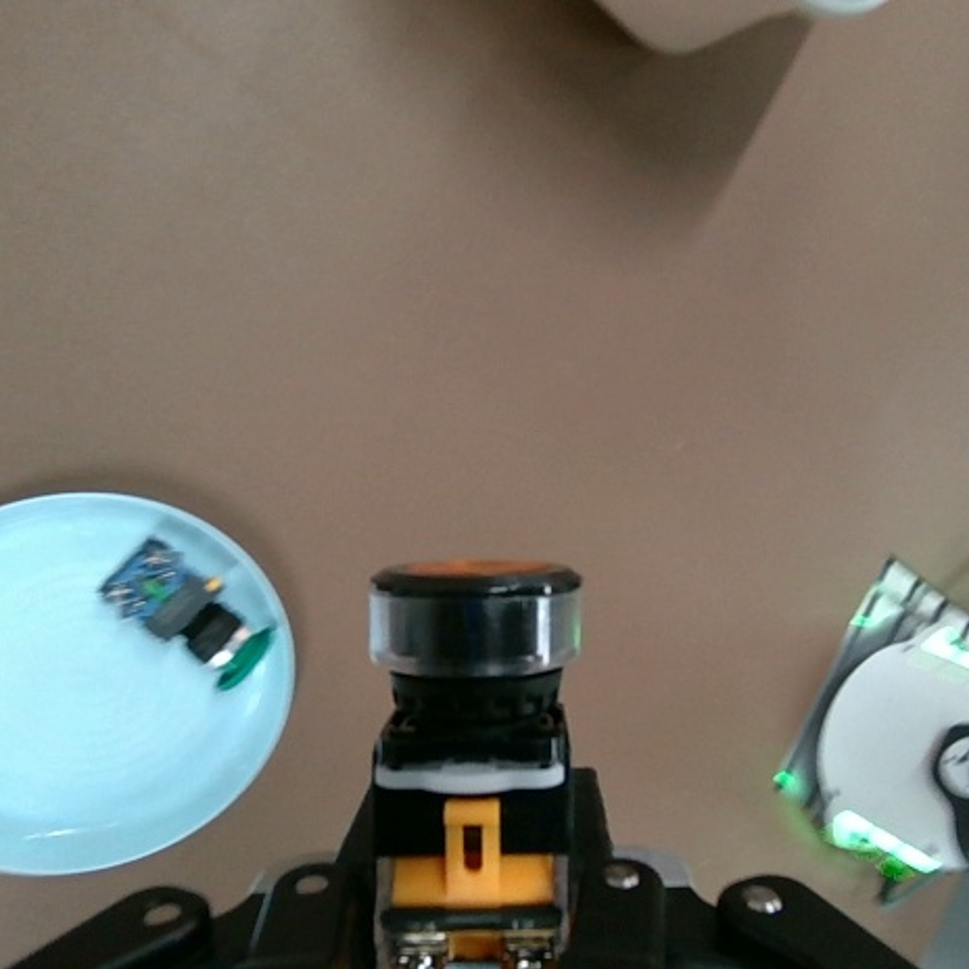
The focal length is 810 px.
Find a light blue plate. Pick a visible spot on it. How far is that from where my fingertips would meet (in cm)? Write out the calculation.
Where the fingertips would meet: at (486, 816), depth: about 16.4 cm
Light blue plate: at (44, 740), depth: about 38.4 cm
Ahead = object depth - fingertip depth = 38.4 - 16.4 = 22.0 cm
Right of the fingertips: about -22.5 cm
Down from the fingertips: about 4.8 cm
Total distance = sqrt(ahead^2 + right^2 + down^2) = sqrt(22.0^2 + (-22.5)^2 + 4.8^2) = 31.8 cm
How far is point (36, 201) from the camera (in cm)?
35.5
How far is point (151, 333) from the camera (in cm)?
38.2
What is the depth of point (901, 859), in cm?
55.0
